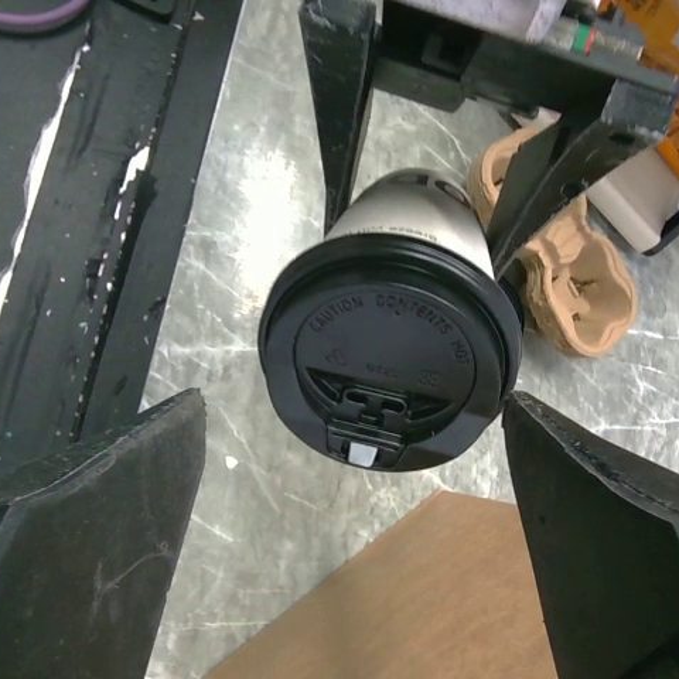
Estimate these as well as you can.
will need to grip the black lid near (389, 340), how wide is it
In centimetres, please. 8 centimetres
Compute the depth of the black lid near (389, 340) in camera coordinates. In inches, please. 7 inches
